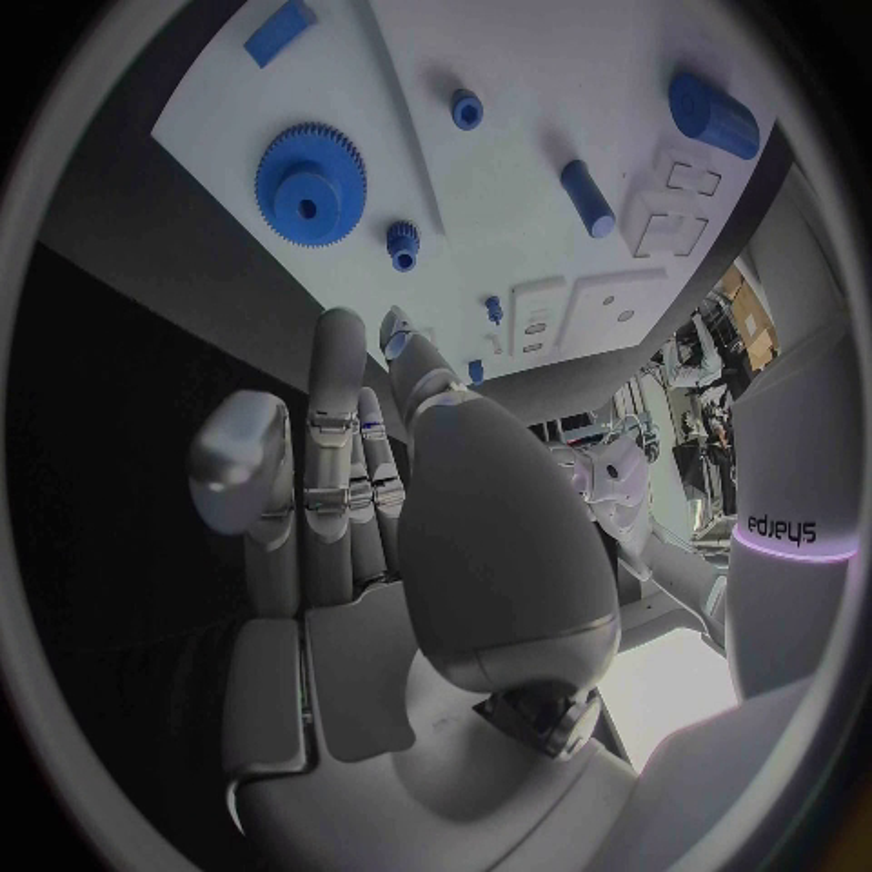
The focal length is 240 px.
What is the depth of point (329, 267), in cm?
15.2
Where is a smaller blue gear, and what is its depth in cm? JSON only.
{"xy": [404, 240], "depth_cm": 13.1}
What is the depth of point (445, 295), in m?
0.198
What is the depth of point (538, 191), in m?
0.106
